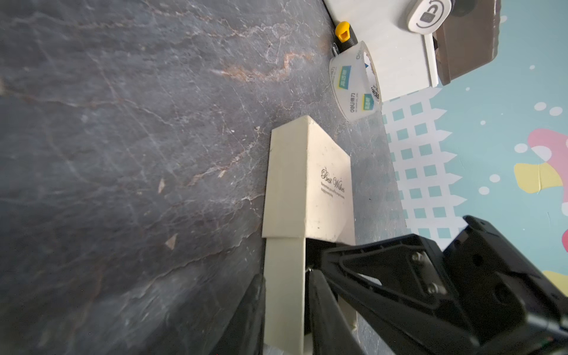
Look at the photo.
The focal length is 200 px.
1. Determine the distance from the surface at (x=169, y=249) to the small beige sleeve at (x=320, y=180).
3.8 inches.
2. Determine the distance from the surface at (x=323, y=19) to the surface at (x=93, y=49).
13.1 inches.
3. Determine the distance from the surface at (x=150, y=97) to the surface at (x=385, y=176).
20.0 inches.
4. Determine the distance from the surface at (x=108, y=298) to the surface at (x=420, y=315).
5.6 inches.
